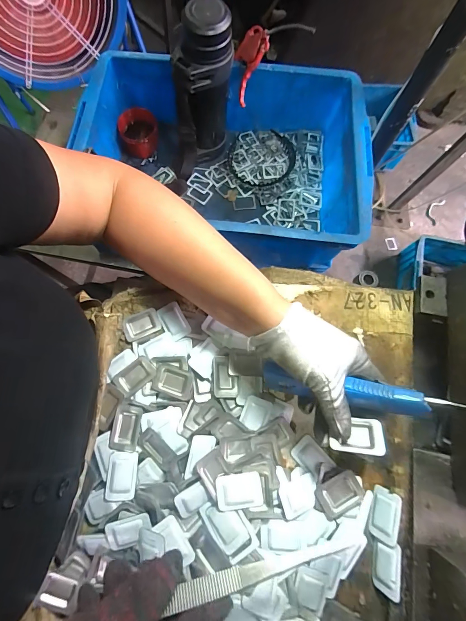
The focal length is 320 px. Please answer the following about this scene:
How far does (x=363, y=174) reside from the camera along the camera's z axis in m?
0.51

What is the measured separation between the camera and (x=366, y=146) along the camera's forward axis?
1.720 feet

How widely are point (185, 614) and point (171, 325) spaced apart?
8.61 inches

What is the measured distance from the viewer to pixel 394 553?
0.31 metres

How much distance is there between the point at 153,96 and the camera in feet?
1.89

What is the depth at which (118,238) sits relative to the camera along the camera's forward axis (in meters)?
0.29

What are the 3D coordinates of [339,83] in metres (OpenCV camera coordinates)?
(0.194, -0.429, 0.558)

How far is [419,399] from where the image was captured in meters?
0.27

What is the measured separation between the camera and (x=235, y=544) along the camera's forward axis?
0.30 metres

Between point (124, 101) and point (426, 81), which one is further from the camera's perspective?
point (124, 101)

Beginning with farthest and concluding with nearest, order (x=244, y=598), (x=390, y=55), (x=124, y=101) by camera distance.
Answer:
(x=390, y=55), (x=124, y=101), (x=244, y=598)

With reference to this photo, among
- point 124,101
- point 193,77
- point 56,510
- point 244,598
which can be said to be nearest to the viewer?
point 56,510

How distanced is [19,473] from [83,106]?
57.0 cm

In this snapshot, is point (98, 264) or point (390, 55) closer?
point (98, 264)

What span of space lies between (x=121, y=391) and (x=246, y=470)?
0.462ft

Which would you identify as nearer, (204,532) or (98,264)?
(204,532)

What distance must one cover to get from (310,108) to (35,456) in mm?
718

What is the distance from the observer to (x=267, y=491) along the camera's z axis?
312 mm

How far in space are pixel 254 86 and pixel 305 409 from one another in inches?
23.30

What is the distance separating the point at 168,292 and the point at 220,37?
381mm

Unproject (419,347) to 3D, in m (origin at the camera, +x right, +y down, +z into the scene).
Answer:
(0.217, 0.037, 0.404)

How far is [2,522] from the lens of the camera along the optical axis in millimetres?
202

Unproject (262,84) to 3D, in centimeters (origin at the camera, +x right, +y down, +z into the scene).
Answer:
(5.4, -44.1, 56.4)
